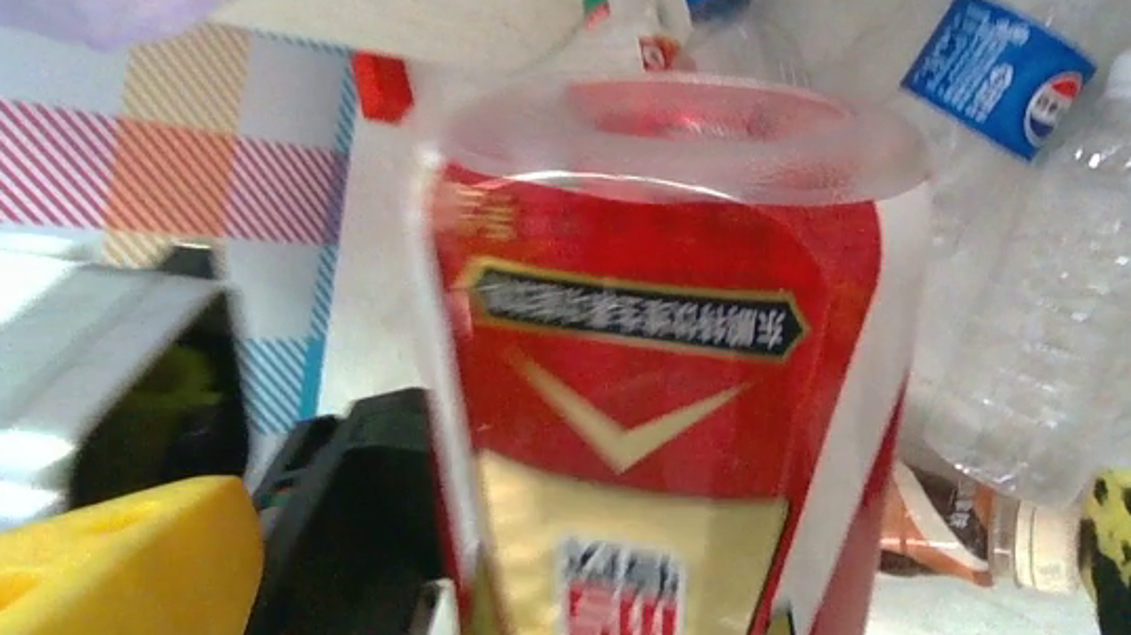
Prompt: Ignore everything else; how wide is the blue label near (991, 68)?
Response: about 0.053 m

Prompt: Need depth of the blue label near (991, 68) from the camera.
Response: about 0.285 m

